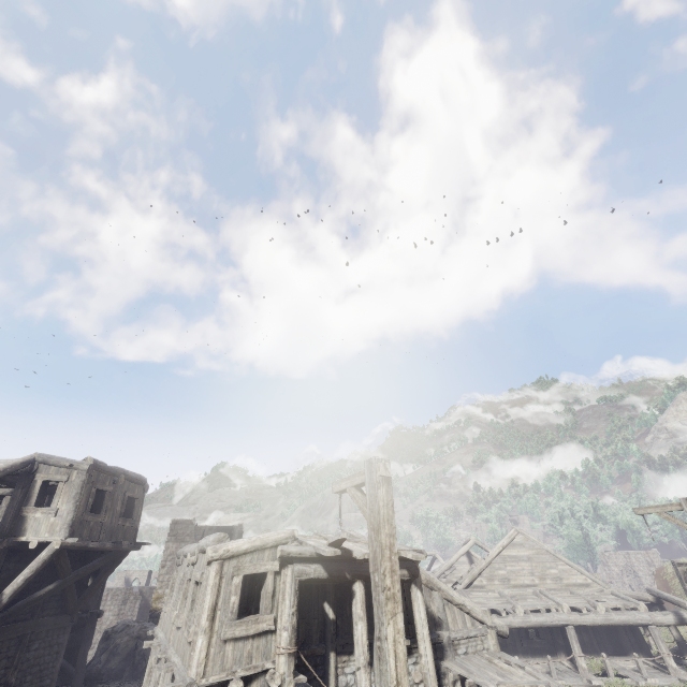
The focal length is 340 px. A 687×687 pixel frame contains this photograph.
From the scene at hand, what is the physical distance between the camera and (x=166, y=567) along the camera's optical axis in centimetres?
2556

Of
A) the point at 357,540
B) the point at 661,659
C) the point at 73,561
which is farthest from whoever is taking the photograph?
the point at 661,659

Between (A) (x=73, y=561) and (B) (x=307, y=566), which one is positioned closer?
(B) (x=307, y=566)

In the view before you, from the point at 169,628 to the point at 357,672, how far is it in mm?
7625

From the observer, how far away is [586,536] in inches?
2144

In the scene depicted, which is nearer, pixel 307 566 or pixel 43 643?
pixel 307 566

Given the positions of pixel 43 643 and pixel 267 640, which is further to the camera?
pixel 43 643

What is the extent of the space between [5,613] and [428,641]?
574 inches

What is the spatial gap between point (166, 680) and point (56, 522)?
23.6 feet

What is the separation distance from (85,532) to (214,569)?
8.46 m

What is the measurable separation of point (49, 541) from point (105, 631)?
453 inches

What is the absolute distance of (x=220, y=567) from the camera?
925 centimetres

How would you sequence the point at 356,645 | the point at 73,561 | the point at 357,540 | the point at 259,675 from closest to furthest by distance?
1. the point at 259,675
2. the point at 356,645
3. the point at 357,540
4. the point at 73,561

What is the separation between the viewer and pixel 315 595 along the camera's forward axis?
11.8 m

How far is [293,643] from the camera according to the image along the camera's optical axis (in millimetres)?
9016

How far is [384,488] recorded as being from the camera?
4.93 m

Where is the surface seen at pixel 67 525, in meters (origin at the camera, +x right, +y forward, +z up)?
(-10.40, 12.93, -6.85)

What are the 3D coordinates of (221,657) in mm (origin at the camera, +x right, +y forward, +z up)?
(-2976, 8391, -7670)

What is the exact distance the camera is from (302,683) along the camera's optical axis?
9.25 m

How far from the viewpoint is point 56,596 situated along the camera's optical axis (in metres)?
14.7

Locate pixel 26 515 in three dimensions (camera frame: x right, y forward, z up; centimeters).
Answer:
(-1212, 1312, -658)

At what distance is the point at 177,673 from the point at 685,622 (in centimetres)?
2326

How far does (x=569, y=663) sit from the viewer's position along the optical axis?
17172 mm
